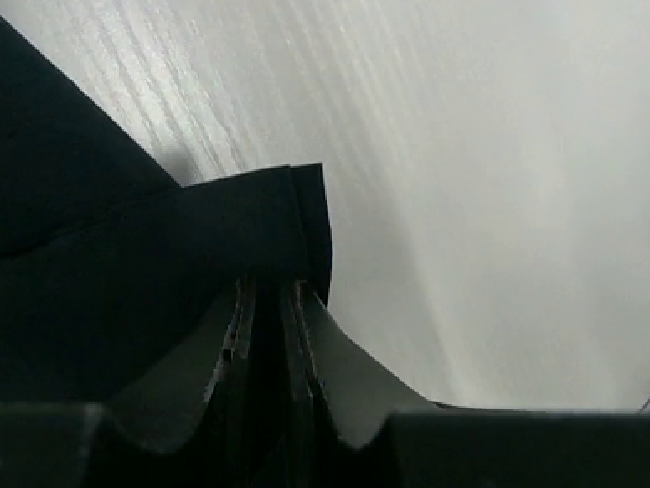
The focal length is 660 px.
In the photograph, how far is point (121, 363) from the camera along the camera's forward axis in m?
0.147

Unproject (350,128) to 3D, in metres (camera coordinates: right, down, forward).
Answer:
(0.007, -0.034, 0.192)

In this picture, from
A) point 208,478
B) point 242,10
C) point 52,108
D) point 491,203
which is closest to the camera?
point 208,478

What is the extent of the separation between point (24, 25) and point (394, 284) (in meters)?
0.132

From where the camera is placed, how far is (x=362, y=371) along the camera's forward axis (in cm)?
9.6

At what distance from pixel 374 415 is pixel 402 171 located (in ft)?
0.448

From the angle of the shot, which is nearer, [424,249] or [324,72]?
[324,72]

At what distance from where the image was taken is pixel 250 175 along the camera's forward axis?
15.8 cm

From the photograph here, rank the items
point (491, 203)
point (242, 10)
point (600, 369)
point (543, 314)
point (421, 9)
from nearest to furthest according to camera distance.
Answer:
point (242, 10)
point (421, 9)
point (491, 203)
point (543, 314)
point (600, 369)

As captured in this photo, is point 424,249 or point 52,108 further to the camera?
point 424,249

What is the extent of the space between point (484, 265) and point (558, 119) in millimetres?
62

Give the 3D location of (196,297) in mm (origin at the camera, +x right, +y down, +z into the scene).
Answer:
(-30, 12, 153)

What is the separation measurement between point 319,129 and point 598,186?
13.8cm

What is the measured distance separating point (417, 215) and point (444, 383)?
0.209 ft

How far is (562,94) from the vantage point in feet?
0.803

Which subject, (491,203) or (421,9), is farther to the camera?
(491,203)

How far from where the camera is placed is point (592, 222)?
270 mm

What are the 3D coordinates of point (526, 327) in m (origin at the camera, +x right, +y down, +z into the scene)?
(0.077, 0.032, 0.258)

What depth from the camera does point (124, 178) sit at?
142mm

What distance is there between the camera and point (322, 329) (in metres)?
0.114

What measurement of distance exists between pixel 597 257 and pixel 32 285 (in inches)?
8.82

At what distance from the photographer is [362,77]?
19.1 centimetres

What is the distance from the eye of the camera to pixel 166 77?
15.7 centimetres
